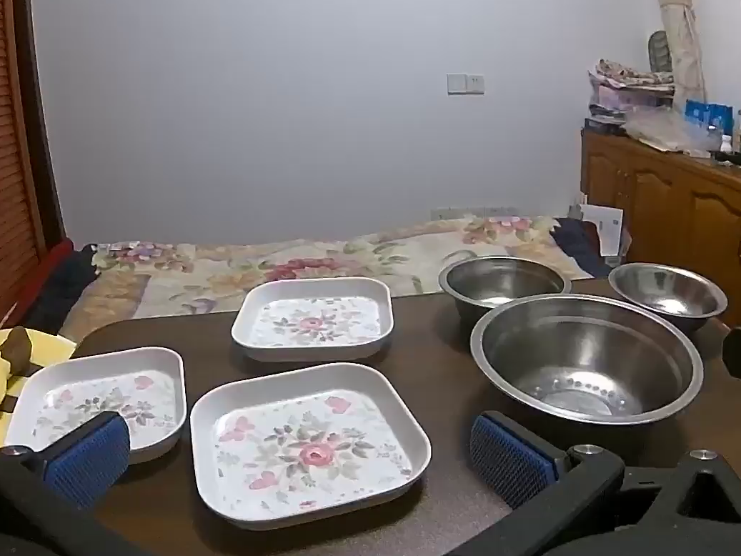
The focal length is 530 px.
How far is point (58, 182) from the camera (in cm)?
228.6
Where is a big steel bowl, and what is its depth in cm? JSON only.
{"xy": [576, 357], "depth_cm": 40.1}
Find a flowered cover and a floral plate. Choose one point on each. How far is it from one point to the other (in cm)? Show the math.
Flowered cover: pixel (143, 279), depth ≈ 137.0 cm
Floral plate: pixel (306, 444), depth ≈ 36.8 cm
Difference in the image plane ≈ 45.7 cm
Depth difference = 137.0 − 36.8 = 100.2 cm
Straight-line distance = √(difference in the image plane² + depth difference²) = √(45.7² + 100.2²) = 110.1 cm
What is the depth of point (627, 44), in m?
1.995
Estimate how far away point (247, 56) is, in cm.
208.7
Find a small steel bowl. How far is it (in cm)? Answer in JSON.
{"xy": [679, 296], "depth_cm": 47.0}
